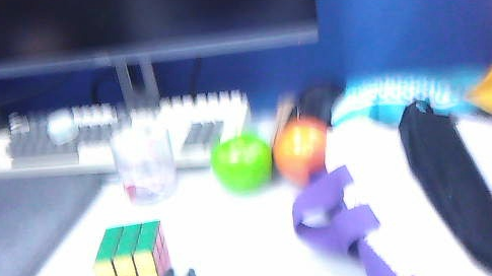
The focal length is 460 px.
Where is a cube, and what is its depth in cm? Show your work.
Pixel: (132, 260)
Edge pixels: (94, 269), (169, 258)
Apparent span = √((169 - 94)² + (269 - 258)²) = 76 px
Real span ≈ 7.2 cm
Distance from the camera = focal length × real span / apparent span = 460 × 7.2 / 76 = 43.6 cm
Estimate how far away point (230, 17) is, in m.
0.607
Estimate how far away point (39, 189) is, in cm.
64.7
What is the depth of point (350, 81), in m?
0.714
